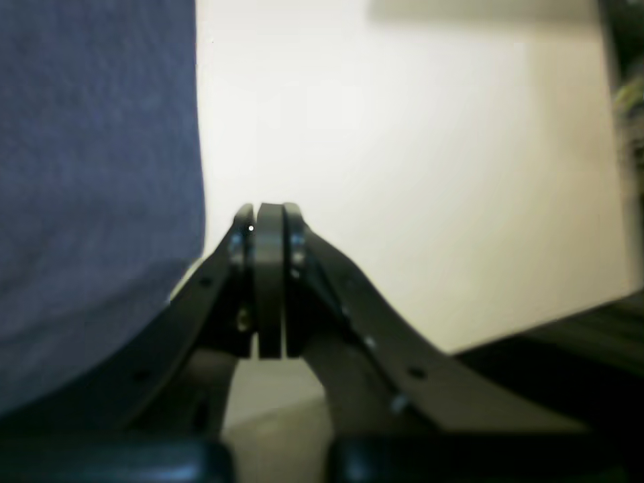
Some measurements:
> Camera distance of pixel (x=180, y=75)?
166 millimetres
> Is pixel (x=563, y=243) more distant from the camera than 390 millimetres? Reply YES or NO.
NO
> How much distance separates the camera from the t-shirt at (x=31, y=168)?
149 millimetres
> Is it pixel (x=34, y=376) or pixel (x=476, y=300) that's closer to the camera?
Pixel (x=34, y=376)
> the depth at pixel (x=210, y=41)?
170 millimetres
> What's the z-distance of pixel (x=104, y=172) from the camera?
159 millimetres
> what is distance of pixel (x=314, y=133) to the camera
192 millimetres
